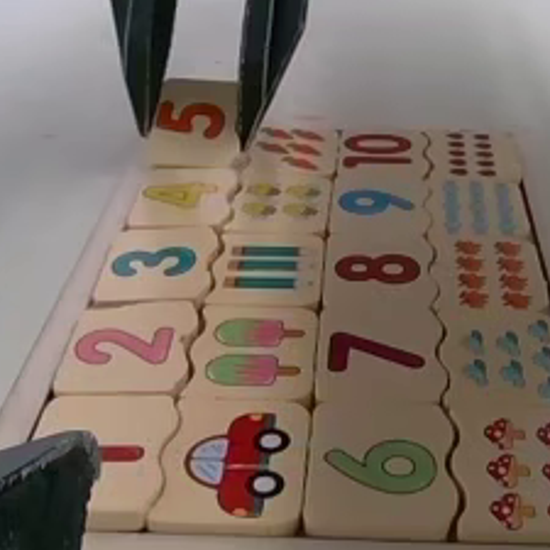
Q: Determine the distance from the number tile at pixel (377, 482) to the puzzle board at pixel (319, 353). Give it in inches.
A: Around 1.7in, point to point.
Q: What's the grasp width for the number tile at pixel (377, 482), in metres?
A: Looks like 0.027m.
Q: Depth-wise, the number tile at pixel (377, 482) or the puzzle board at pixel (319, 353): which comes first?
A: Closer: the number tile
